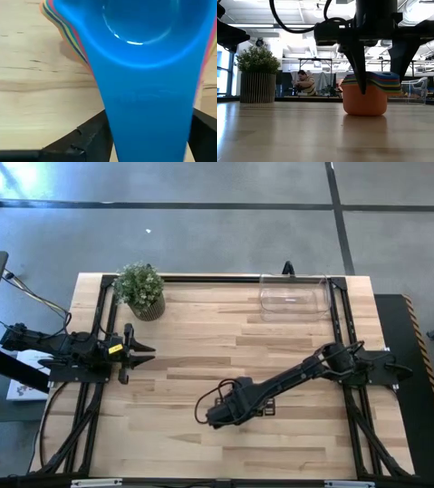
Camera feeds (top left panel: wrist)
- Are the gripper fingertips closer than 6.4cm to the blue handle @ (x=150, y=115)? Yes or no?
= yes
